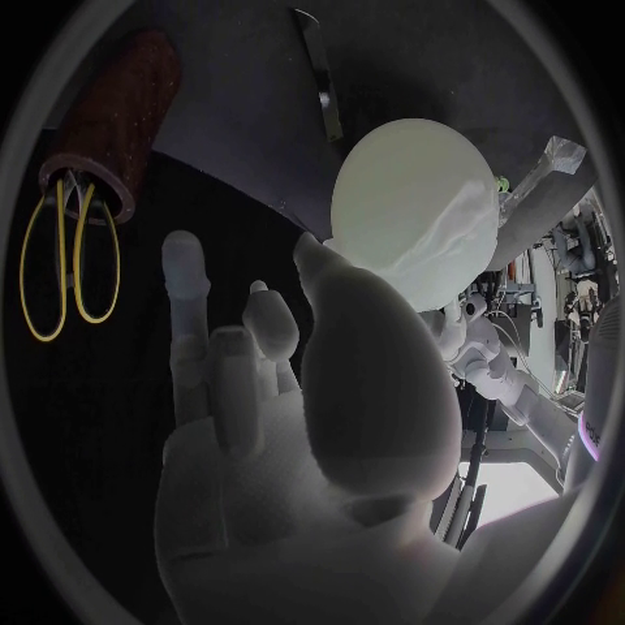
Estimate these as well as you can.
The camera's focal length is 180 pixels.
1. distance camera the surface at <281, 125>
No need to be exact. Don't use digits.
One hundred fifty-three millimetres.
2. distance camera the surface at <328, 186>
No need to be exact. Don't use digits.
Two hundred forty-seven millimetres.
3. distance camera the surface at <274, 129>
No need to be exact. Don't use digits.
One hundred fifty-seven millimetres.
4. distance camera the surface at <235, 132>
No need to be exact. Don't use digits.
One hundred fifty-four millimetres.
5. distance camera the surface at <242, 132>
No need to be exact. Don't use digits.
One hundred fifty-six millimetres.
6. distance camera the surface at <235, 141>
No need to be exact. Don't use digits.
One hundred sixty-six millimetres.
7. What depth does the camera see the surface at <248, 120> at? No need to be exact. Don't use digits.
One hundred forty-three millimetres.
